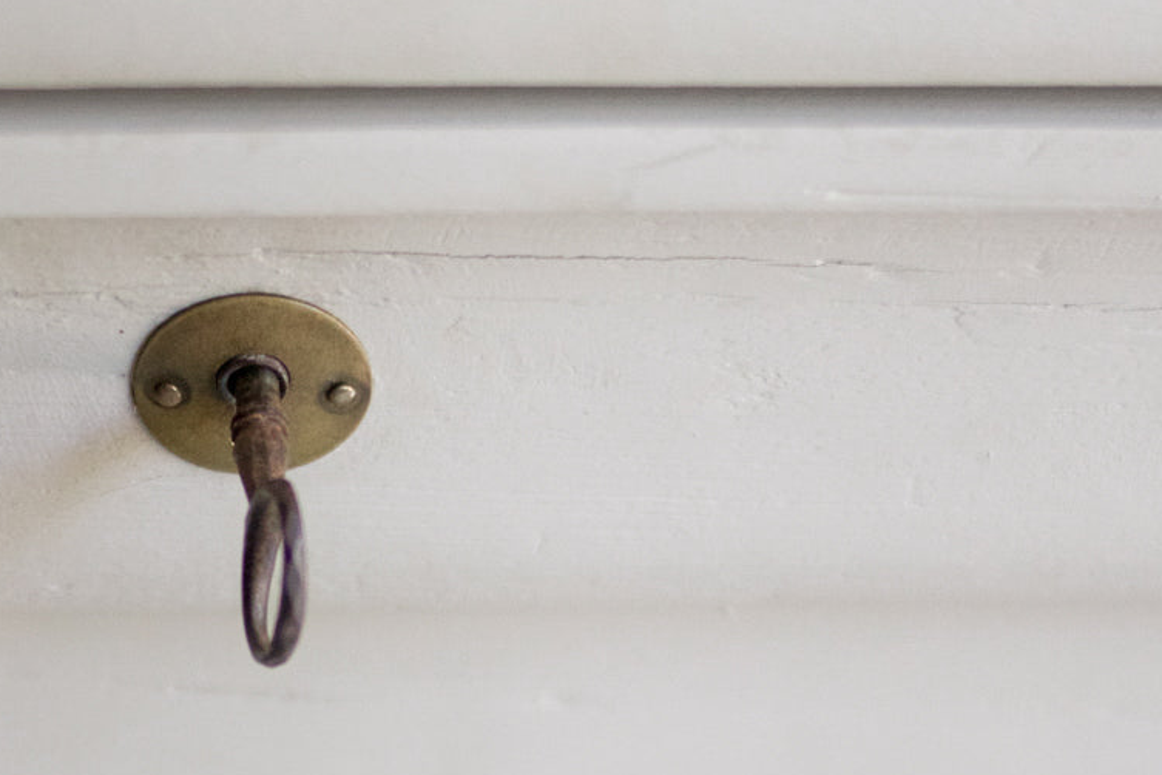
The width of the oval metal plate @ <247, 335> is 3.8 centimeters.
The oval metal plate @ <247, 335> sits 32.0 centimeters from the camera.
